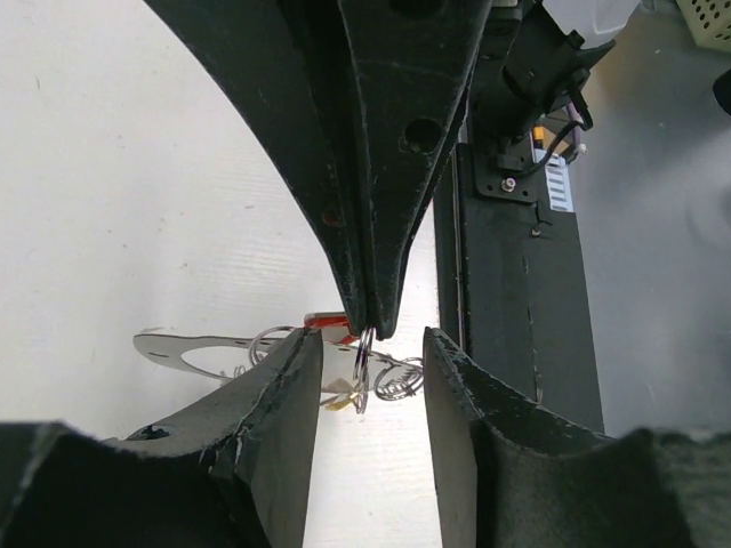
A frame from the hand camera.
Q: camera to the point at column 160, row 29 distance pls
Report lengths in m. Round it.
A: Close to 0.46 metres.
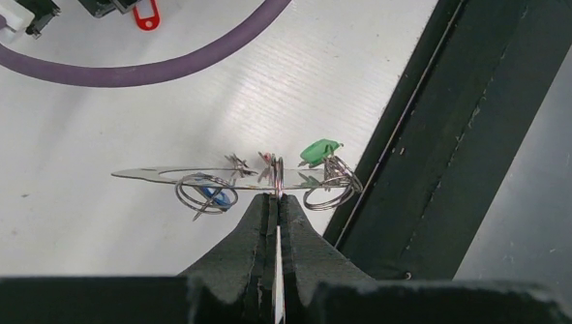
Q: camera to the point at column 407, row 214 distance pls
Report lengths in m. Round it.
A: Close to 0.44 metres.
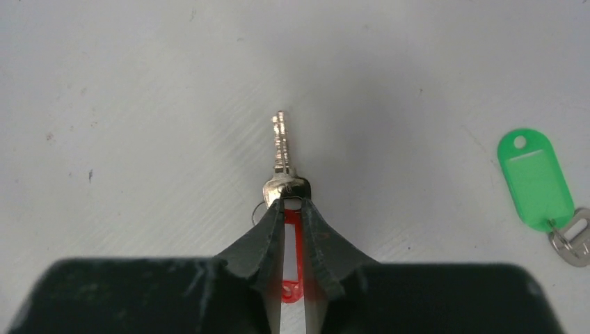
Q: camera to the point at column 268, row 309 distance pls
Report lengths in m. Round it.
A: Close to 0.07 metres.
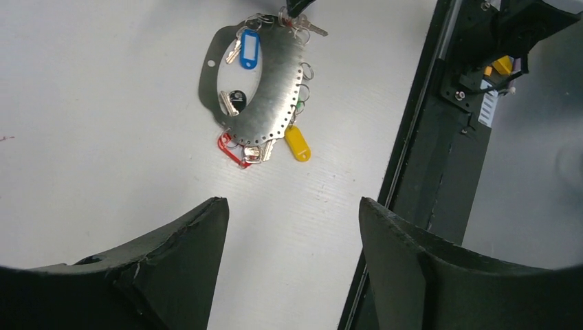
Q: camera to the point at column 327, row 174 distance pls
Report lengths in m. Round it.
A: Close to 0.38 metres.
